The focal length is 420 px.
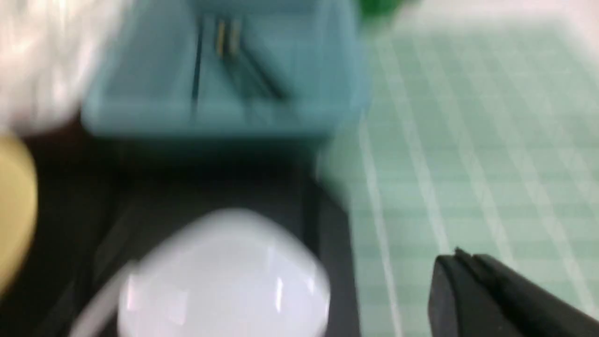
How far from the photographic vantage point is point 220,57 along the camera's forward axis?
0.43 m

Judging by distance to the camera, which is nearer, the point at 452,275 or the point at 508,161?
the point at 452,275

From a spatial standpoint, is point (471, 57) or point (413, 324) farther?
point (471, 57)

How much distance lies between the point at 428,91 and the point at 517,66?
104mm

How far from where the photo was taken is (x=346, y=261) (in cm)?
29.7

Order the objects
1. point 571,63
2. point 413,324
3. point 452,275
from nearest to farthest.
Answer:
point 452,275 → point 413,324 → point 571,63

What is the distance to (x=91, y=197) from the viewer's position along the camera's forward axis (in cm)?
33.6

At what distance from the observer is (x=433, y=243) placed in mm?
322

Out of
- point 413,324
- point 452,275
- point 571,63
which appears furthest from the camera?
point 571,63

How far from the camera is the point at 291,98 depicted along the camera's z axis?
15.47 inches

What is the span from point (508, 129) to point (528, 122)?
22 mm

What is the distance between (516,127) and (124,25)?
34.6 centimetres

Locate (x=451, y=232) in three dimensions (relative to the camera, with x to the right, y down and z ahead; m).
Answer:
(0.110, 0.044, 0.328)

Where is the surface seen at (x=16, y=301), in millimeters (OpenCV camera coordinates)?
(-199, 85, 289)

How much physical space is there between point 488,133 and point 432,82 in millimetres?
77

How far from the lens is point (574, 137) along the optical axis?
0.38m

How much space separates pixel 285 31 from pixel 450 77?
0.18 m

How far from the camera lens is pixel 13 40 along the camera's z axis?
31.4 cm

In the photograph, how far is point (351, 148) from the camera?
0.37 metres

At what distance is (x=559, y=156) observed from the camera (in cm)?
37.0

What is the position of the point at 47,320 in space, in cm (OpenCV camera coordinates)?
(-17.3, 9.6, 28.2)

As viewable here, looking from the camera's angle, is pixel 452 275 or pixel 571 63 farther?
pixel 571 63

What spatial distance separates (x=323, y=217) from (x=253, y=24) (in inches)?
9.78
